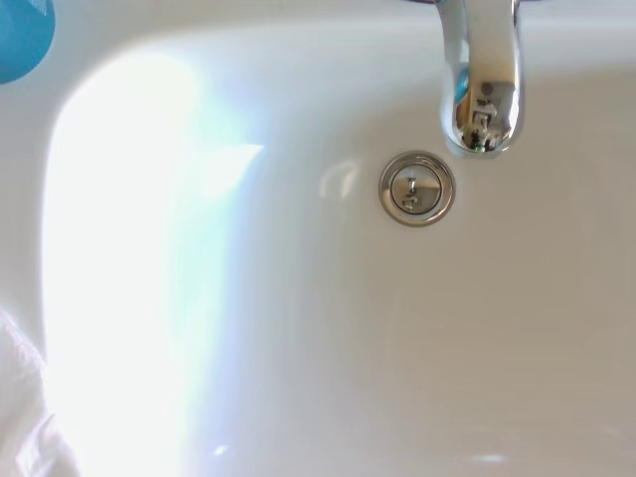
Estimate, in the real 3D scene, the distance from pixel (56, 50) to pixel (25, 178). I need it in inches. Just the number.

2.7

Estimate, in the real 3D scene, the distance from pixel (63, 51) to pixel (39, 130). I need it in inches. Just the number.

1.7

the depth at pixel (5, 222)? I need it in inches. Just the number.

11.9

Find the distance between pixel (39, 130) and the camera. I need it in inches. Just the number.

12.0

what depth is pixel (63, 51) at
I need it in inches. Just the number.

12.1

